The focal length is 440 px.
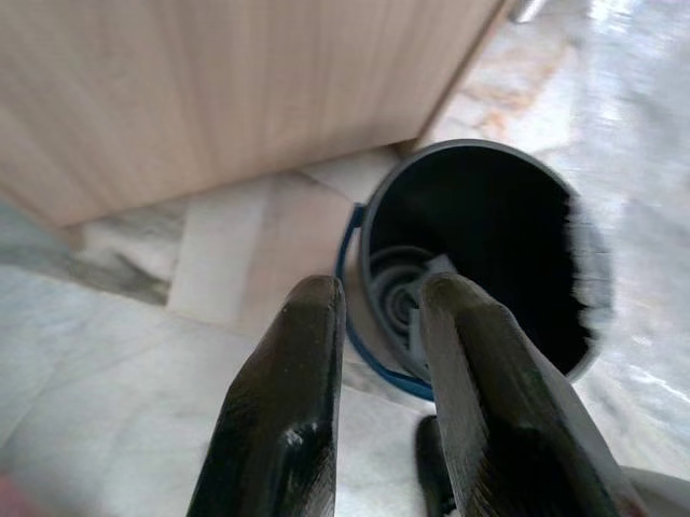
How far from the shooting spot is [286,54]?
0.411m

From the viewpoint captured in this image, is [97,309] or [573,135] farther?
[573,135]

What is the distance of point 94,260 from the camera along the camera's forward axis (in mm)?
647

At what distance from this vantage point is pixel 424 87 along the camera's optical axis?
1.838 feet

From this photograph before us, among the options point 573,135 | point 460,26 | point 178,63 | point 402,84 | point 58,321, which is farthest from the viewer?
point 573,135

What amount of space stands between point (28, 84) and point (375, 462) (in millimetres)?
601

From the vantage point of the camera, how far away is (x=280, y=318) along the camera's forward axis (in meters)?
0.079

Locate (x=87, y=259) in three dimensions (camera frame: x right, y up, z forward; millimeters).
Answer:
(-389, 6, 646)

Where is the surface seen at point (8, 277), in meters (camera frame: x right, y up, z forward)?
(-0.487, -0.020, 0.620)

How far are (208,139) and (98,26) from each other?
0.191 meters

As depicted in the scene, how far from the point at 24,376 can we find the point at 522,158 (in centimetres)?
70.0

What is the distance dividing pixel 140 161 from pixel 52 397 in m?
0.357

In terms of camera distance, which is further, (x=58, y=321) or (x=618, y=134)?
(x=618, y=134)

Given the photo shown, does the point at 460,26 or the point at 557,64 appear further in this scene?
the point at 557,64

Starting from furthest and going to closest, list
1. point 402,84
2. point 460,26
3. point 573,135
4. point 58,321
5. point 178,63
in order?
1. point 573,135
2. point 58,321
3. point 402,84
4. point 460,26
5. point 178,63

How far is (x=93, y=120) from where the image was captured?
1.315 feet

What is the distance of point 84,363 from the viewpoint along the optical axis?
0.611 m

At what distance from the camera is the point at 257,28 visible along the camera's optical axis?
36.7 cm

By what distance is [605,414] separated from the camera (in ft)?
2.409

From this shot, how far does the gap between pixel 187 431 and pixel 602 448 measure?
0.640 meters

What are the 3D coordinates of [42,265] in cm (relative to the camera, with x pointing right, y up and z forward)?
(-44.7, -0.3, 63.2)

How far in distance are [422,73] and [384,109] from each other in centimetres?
7.0

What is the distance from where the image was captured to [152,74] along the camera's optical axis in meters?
0.375
